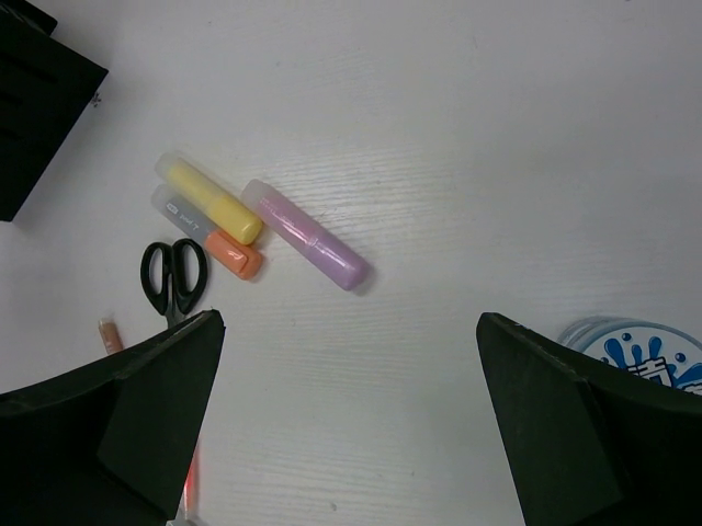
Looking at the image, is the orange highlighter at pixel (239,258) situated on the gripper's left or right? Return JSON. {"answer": "left"}
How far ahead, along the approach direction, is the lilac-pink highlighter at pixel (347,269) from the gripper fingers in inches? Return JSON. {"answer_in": 4.2}
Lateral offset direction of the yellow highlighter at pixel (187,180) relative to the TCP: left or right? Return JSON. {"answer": "left"}
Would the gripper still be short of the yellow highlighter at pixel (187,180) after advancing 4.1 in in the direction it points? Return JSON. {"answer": true}
